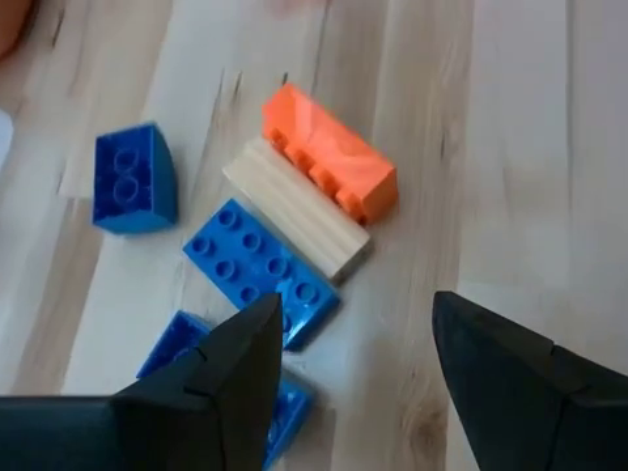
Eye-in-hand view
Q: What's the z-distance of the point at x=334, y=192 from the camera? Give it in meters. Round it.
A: About 0.18 meters.
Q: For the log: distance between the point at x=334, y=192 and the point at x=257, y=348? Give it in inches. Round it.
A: About 5 inches.
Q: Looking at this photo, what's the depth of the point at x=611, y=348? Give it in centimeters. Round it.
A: About 16 centimeters.
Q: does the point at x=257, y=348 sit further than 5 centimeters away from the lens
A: Yep.
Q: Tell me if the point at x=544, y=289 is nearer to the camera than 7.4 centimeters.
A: Nope.
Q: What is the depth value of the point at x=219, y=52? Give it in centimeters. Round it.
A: About 24 centimeters.
